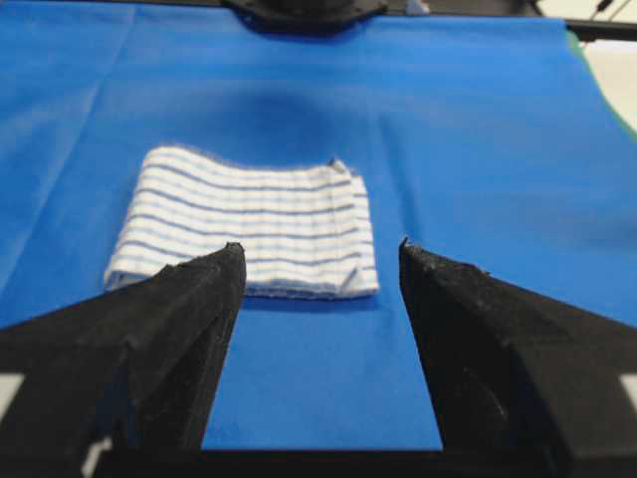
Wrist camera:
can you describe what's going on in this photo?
a folded piece of striped fabric is lying on a bright blue surface. two dark gripper fingers reach in from the bottom left and right, with the fabric just beyond them.

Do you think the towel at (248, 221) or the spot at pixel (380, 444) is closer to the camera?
the spot at pixel (380, 444)

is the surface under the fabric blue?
yes, it's bright blue

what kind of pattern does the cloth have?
it has thin dark stripes running across a white background.

